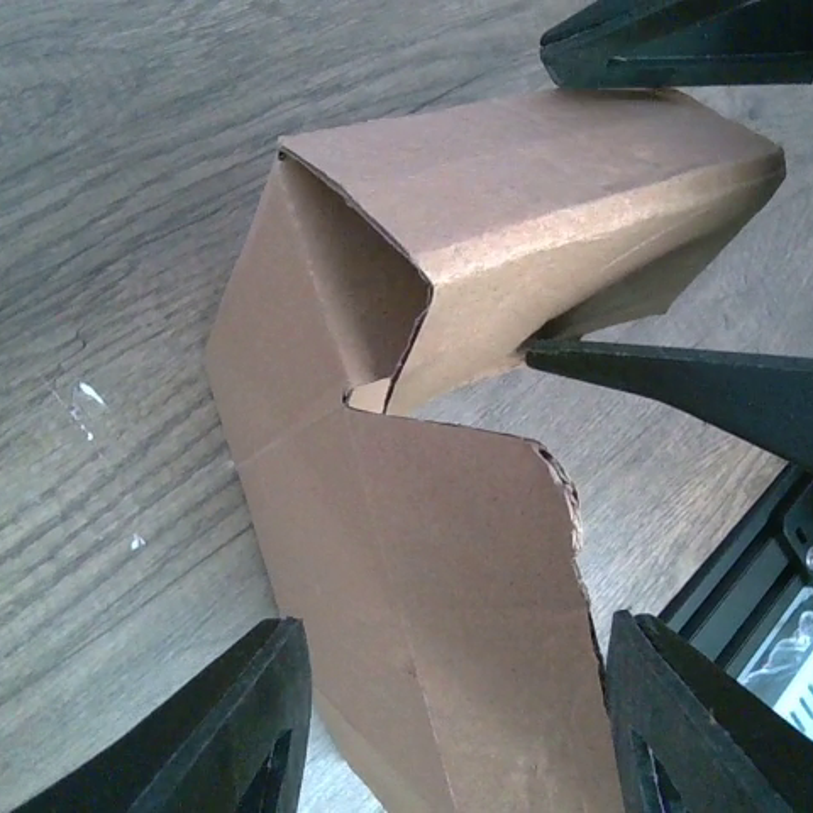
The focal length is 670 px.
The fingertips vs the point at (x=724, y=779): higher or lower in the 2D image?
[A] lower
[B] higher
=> B
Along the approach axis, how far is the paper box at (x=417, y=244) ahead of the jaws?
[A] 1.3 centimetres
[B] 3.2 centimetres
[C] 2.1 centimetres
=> B
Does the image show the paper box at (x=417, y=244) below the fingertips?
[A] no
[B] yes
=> A
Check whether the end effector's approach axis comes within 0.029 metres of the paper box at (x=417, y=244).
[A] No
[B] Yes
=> A
